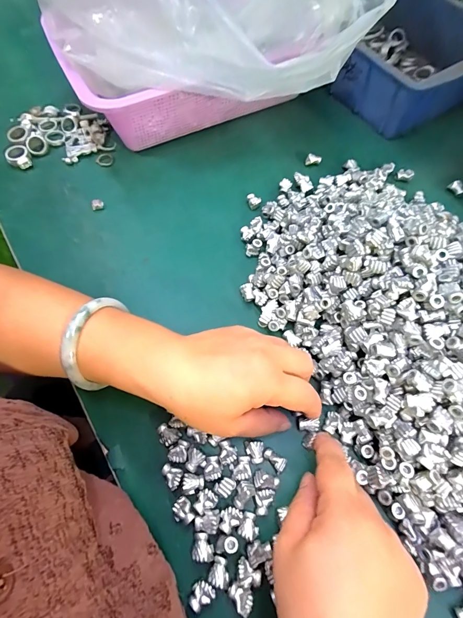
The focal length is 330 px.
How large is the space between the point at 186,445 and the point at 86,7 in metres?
0.389

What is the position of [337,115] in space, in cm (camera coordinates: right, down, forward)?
(14.2, -25.9, 43.8)

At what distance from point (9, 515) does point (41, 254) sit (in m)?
0.259

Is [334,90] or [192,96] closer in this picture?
[192,96]

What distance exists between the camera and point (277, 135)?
418 mm

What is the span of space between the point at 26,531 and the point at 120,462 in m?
0.108

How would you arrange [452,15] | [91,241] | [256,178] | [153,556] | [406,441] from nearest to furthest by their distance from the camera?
[153,556]
[406,441]
[91,241]
[256,178]
[452,15]

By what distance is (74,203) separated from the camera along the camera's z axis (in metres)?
0.369

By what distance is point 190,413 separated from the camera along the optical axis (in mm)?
213

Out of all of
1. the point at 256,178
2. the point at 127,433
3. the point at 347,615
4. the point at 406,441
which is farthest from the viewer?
the point at 256,178

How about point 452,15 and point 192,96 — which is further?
point 452,15

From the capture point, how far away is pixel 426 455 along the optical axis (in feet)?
0.706

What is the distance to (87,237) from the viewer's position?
34.9 centimetres

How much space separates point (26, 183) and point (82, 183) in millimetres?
65

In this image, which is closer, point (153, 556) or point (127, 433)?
point (153, 556)

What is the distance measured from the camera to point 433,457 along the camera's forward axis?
214 millimetres

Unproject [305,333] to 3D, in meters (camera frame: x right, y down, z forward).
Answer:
(0.064, 0.022, 0.284)

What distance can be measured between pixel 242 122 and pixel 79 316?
0.345 m

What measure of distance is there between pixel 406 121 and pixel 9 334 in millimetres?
470

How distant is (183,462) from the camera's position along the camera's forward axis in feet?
0.817

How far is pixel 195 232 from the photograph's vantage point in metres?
0.358

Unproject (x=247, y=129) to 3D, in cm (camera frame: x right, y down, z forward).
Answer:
(2.1, -23.1, 42.2)

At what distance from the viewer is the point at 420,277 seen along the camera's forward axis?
0.248 metres
